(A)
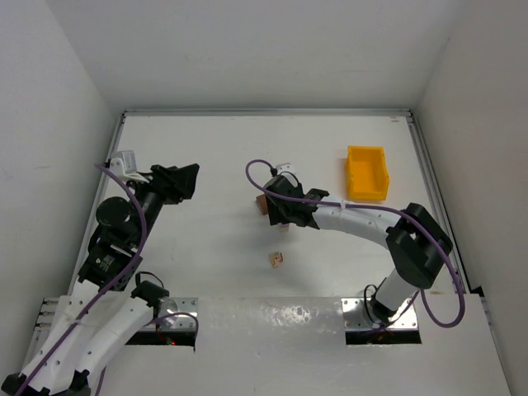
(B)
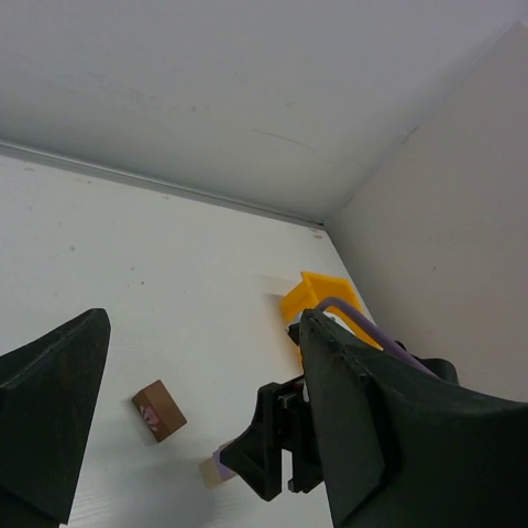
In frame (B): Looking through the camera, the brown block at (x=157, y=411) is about 46 centimetres away.
